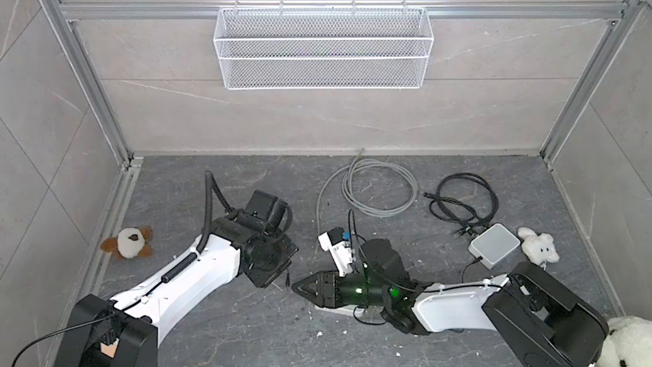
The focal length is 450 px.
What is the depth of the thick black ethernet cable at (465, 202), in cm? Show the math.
Edges: (442, 179), (488, 226)
Real span ≈ 17.0 cm
Span in the image = √((488 − 442)² + (226 − 179)²) = 66 px
Depth = focal length × real span / span in the image = 450 × 17.0 / 66 = 115.9 cm
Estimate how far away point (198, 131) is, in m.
1.210
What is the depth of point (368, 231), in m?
1.072
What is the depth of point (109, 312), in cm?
47.6
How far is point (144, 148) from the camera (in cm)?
125.2
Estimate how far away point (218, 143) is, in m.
1.253
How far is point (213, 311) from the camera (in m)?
0.946
